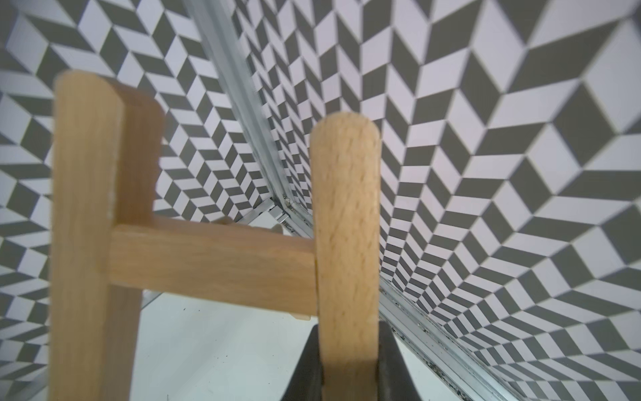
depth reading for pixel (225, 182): 42 cm
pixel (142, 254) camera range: 8 cm
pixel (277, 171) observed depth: 45 cm
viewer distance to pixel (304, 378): 6 cm
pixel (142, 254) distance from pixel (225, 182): 36 cm
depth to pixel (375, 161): 6 cm
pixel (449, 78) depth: 15 cm
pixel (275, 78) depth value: 29 cm
